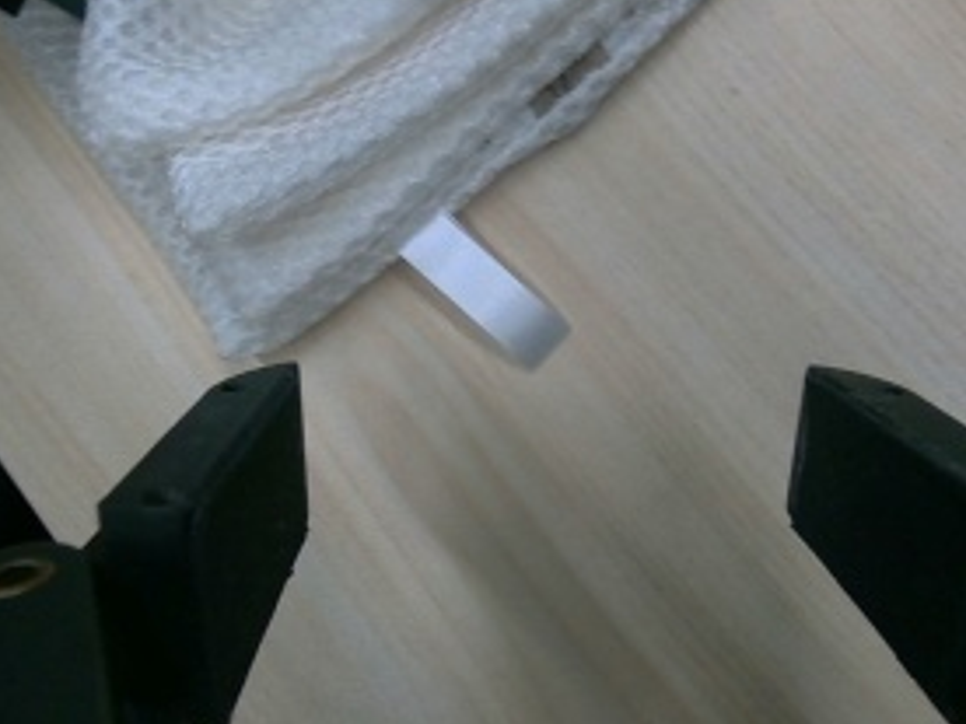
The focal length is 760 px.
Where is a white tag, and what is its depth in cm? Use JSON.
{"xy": [484, 292], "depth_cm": 13.0}
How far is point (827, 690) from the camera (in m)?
0.121
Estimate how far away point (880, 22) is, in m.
0.122
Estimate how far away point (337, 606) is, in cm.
13.3
